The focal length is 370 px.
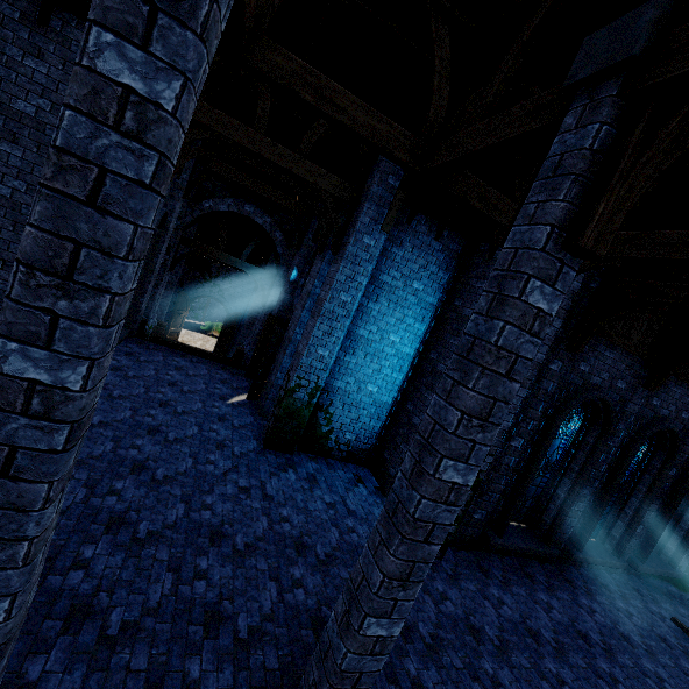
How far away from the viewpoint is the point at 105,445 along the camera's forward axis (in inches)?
288

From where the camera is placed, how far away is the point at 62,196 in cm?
195

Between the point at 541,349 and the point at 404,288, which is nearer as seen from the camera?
the point at 541,349

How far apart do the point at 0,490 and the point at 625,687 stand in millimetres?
9897

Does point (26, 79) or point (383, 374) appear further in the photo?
point (383, 374)

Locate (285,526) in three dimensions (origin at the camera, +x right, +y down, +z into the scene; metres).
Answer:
(-1.11, 3.49, 7.10)

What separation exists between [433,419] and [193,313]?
47452mm

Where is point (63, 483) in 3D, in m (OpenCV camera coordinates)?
(-1.83, 0.91, 2.48)

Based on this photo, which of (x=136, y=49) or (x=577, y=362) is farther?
(x=577, y=362)

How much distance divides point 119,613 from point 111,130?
5.17 meters

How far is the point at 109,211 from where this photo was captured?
6.63 feet

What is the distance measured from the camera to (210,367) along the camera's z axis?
14.0 m

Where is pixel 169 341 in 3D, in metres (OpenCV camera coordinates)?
(-6.58, -0.08, 14.25)

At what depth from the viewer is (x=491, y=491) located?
8557 mm

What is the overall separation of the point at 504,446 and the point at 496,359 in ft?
20.8

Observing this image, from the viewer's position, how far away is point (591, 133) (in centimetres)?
280

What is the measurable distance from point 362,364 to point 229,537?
210 inches

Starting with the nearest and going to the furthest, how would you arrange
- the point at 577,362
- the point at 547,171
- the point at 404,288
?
the point at 547,171 < the point at 577,362 < the point at 404,288

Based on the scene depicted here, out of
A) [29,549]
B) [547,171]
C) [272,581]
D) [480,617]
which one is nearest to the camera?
[29,549]

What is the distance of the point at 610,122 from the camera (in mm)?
2749

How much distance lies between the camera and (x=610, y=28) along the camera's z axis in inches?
113

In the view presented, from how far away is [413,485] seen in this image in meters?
3.27

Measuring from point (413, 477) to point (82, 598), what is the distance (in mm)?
4283
